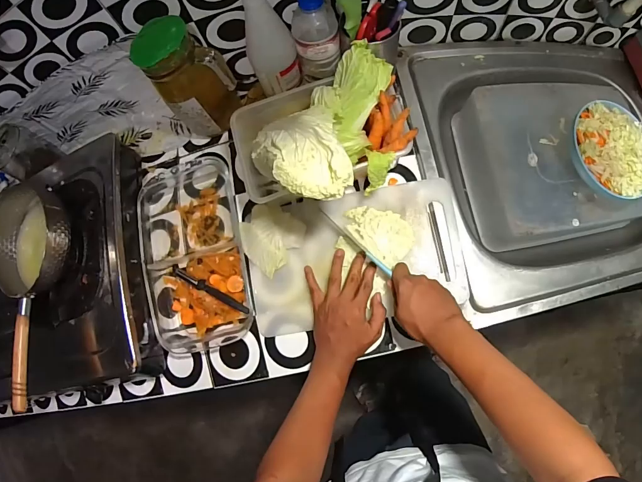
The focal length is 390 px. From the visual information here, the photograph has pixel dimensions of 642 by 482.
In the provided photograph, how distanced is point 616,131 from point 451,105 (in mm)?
303

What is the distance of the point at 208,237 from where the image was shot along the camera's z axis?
0.617 meters

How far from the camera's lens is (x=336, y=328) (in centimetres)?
52.8

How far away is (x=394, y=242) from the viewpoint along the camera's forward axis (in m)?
0.574

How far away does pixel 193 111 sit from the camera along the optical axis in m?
0.550

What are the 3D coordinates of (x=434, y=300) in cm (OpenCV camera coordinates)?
(14.2, 7.4, 47.1)

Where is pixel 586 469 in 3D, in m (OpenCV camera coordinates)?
(0.215, 0.188, 0.224)

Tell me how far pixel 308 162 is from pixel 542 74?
51.2 cm

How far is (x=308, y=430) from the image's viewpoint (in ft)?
1.373

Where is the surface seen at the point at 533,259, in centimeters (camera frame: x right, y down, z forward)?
(38.2, 2.7, 62.7)

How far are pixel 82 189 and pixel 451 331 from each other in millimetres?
590

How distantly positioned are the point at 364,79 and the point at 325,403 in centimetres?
43.0

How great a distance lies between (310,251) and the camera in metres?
0.594

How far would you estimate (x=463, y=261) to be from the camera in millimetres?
565

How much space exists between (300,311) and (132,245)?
11.83 inches

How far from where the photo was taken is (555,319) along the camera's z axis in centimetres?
130.6

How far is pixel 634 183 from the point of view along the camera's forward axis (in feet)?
1.495

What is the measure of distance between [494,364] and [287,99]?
0.476 m
